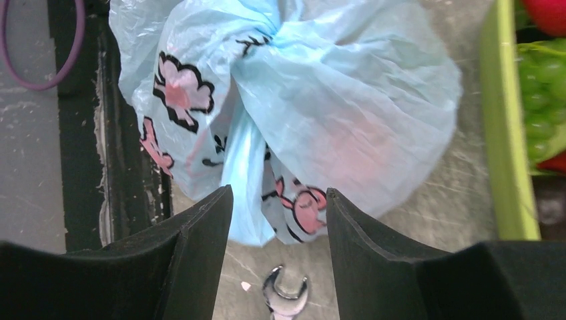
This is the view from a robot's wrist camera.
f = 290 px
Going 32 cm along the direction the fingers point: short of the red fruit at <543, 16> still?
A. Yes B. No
B
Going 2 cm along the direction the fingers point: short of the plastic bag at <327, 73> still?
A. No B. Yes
B
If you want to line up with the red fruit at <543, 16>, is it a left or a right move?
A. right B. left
A
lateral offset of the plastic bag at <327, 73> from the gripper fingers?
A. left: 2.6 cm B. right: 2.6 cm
B
